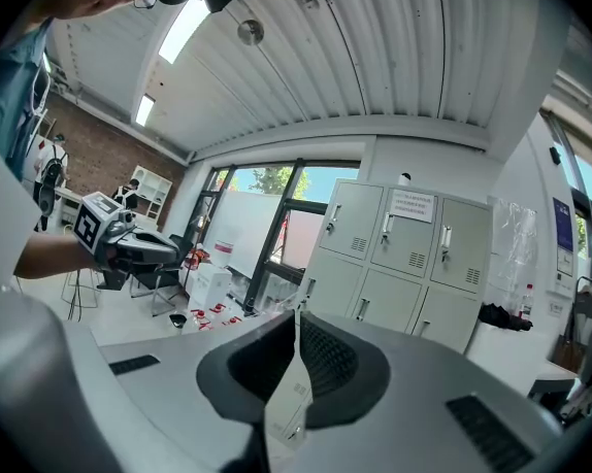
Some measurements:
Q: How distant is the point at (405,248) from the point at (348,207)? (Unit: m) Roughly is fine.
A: 0.4 m.
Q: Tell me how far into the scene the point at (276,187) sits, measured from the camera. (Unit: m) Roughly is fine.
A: 2.4 m.
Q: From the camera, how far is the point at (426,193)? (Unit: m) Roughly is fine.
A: 0.7 m.
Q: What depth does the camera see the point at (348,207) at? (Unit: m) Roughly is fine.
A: 0.9 m.
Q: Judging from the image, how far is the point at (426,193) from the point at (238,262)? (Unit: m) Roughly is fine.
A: 2.4 m.
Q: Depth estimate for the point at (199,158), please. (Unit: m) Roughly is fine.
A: 3.5 m.
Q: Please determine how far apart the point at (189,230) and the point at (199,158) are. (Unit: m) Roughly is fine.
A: 2.0 m.
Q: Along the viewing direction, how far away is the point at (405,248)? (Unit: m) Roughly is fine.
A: 0.7 m.
